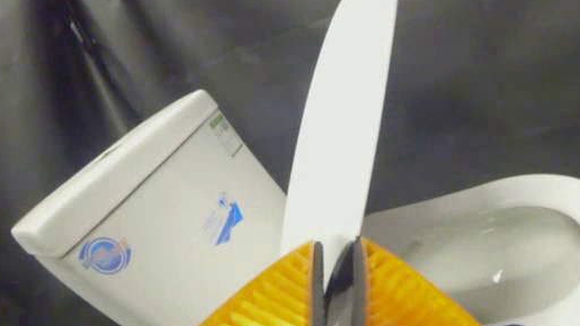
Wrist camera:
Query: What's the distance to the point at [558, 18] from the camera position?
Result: about 49 cm
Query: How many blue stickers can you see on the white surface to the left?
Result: Two
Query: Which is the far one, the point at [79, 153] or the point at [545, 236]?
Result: the point at [79, 153]
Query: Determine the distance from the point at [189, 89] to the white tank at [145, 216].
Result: about 52 cm
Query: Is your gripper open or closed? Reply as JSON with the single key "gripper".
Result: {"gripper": "closed"}
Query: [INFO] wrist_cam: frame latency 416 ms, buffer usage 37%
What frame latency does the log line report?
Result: 416 ms
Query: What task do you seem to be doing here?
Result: Moving a toilet seat or lid
